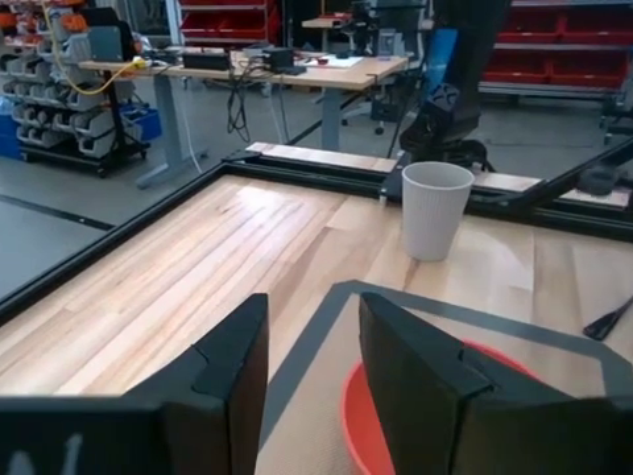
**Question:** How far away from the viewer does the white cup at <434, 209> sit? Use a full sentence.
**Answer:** The depth of the white cup at <434, 209> is 52 centimeters.

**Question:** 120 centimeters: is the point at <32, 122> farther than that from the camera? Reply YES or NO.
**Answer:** YES

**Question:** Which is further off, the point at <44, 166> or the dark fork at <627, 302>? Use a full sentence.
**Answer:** From the camera's viewpoint, the farther of the point at <44, 166> and the dark fork at <627, 302> is the point at <44, 166>.

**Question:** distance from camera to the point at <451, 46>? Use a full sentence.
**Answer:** From where the picture was taken, the point at <451, 46> is about 58 centimeters away.

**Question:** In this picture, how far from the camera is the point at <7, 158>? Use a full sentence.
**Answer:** From the viewpoint of this photo, the point at <7, 158> is 324 centimeters away.

